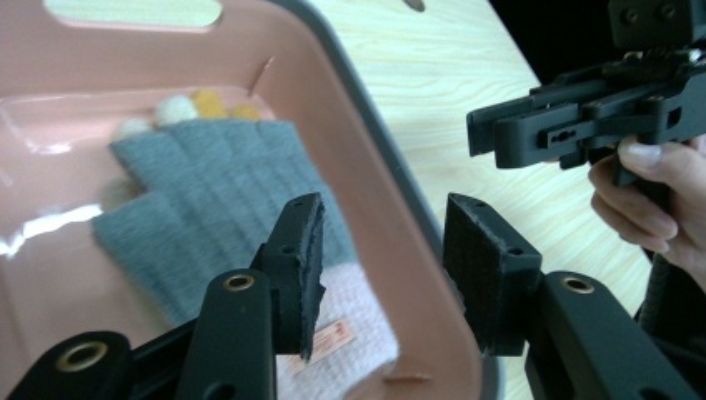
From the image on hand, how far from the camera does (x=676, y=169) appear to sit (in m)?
0.175

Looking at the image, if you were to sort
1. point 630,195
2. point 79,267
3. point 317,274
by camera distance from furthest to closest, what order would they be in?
point 630,195 → point 79,267 → point 317,274

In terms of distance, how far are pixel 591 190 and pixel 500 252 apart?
1.966 ft

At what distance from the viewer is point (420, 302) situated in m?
0.220

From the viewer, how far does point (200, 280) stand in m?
0.153

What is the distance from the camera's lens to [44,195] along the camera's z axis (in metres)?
0.186

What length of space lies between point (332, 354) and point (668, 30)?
0.237m

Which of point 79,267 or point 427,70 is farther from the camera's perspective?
point 427,70

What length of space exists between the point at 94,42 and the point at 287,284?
0.200 meters

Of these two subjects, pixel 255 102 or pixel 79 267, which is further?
pixel 255 102

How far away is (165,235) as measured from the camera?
15.6 cm

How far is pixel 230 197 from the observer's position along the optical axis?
172 millimetres

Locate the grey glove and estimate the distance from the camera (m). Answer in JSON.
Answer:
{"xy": [207, 192], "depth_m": 0.169}

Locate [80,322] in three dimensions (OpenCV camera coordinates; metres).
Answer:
(-0.133, 0.060, 0.175)

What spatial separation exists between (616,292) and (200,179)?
0.533m

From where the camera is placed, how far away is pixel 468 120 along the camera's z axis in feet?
0.636

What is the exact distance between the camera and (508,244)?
0.245 ft

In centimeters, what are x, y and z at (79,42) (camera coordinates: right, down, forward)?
(-14.4, -8.3, 18.8)
